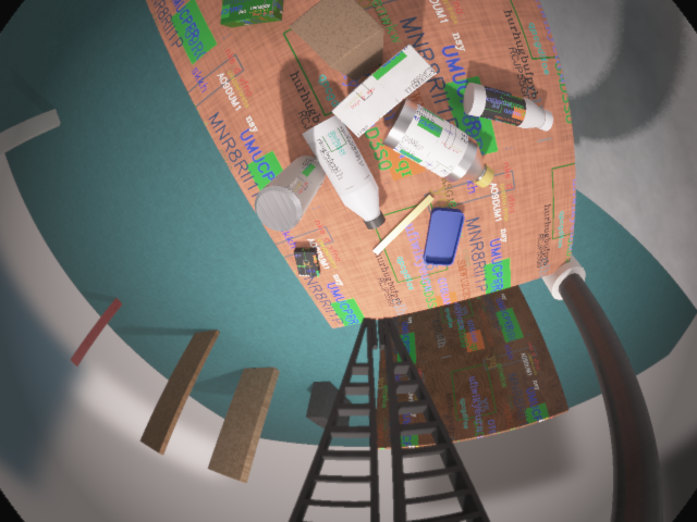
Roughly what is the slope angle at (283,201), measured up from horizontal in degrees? 1
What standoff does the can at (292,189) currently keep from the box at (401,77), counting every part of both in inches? 3.2
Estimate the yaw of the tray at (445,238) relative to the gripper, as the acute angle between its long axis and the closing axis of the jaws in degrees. 90
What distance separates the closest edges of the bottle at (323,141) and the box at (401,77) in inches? 0.5
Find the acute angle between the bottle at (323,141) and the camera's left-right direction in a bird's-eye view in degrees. 62
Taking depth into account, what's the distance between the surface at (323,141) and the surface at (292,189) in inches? 3.3
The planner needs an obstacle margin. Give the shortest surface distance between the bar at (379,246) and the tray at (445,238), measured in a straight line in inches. 0.5
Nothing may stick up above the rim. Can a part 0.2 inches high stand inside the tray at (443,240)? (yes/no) yes
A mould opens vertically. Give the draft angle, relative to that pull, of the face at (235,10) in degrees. 90
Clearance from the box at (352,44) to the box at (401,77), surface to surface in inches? 0.5
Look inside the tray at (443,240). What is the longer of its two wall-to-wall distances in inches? 3.8
